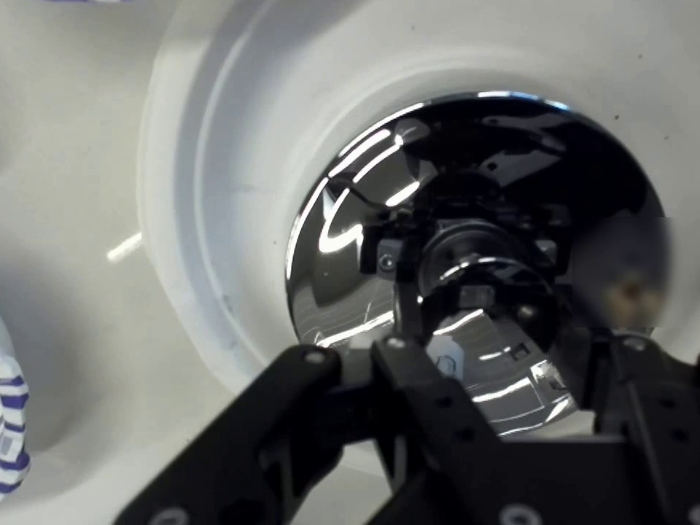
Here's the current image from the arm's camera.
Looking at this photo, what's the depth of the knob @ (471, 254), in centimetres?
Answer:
about 16.5 cm
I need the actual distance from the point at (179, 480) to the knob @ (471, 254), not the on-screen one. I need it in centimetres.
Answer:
about 10.9 cm
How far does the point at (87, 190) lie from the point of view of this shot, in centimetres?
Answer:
about 20.1 cm
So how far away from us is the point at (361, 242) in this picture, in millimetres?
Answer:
about 177 mm
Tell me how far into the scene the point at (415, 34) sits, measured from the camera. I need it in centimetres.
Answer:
about 16.9 cm
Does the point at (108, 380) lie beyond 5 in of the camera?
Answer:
yep
